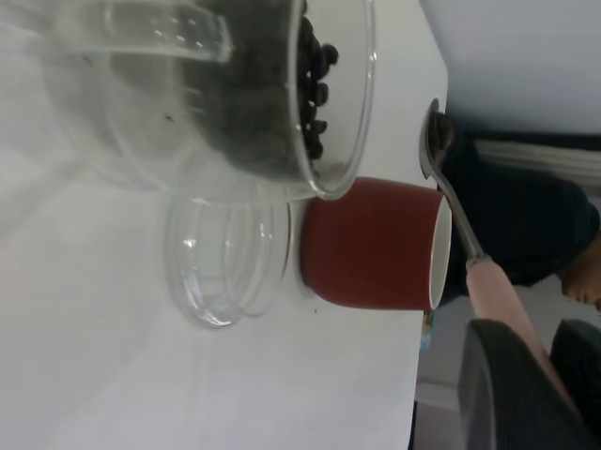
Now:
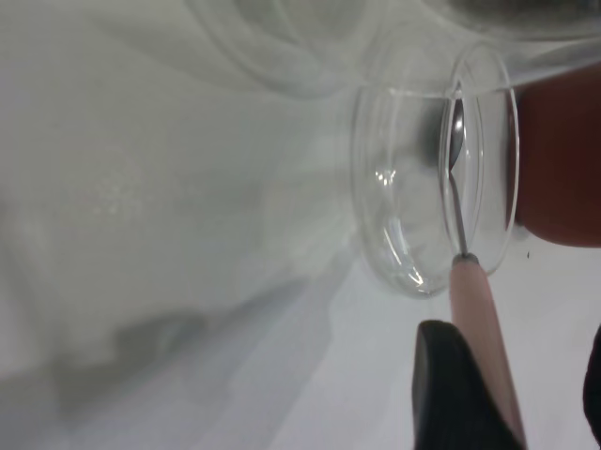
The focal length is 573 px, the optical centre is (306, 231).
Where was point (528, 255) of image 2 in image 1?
[315, 311]
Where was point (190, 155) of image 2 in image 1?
[40, 220]
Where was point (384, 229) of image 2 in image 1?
[185, 280]
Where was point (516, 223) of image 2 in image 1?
[304, 285]
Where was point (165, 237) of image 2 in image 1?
[16, 272]
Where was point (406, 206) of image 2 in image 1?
[205, 265]
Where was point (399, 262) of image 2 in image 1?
[196, 307]
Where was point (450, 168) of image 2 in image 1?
[245, 240]
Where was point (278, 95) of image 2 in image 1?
[110, 184]
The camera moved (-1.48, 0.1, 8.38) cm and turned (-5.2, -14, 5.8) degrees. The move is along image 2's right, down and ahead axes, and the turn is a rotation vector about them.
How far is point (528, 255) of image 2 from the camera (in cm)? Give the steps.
In image 1: (315, 311)
Lens distortion: small
Corrected for the turn = (315, 311) rotated by (5.2, 14, -5.8) degrees = (463, 252)
Disparity in x = 463 - 528 = -65 px
Pixels from centre = 463 - 306 = 157 px
Depth = (focal length * move right - pixels from centre * move ahead) / disparity = (573 * (-1.48) - 157 * 8.38) / (-65) = (-848.04 - 1315.66) / (-65) = -2163.7 / (-65) = 33.3 cm
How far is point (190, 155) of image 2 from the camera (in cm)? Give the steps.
In image 1: (40, 220)
Lens distortion: small
Corrected for the turn = (40, 220) rotated by (5.2, 14, -5.8) degrees = (193, 189)
Disparity in y = 189 - 155 = 34 px
Pixels from centre = 189 - 231 = -42 px
Depth = (focal length * move down - pixels from centre * move ahead) / disparity = (573 * 0.1 - (-42) * 8.38) / 34 = (57.3 - (-351.96)) / 34 = 409.26 / 34 = 12.0 cm
